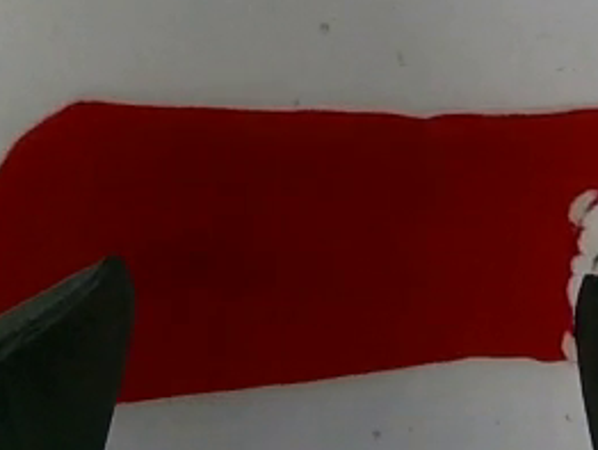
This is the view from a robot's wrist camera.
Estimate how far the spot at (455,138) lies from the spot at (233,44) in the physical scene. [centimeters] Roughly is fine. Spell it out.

Seven centimetres

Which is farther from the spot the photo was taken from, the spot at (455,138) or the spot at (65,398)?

The spot at (455,138)

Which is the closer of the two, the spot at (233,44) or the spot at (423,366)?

The spot at (233,44)

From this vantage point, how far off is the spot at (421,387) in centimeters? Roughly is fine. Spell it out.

Twenty-nine centimetres

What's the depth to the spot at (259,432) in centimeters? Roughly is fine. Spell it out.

Twenty-seven centimetres

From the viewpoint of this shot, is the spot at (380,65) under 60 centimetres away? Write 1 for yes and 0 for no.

1

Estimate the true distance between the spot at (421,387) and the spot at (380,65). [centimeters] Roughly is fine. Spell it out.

Ten centimetres

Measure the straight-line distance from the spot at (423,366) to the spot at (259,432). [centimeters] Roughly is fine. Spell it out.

Six centimetres

